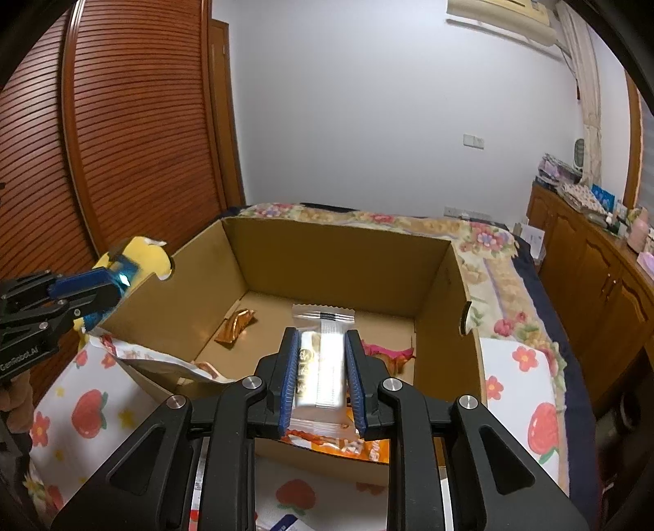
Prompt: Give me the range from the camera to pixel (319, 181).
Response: 200.3 centimetres

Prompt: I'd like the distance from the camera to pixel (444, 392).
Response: 16.2 centimetres

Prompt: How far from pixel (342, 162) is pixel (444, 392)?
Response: 193.6 centimetres

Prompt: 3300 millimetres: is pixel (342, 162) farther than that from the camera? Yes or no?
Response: No

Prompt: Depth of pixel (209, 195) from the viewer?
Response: 108.1 centimetres

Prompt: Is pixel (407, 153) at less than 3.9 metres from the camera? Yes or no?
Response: Yes

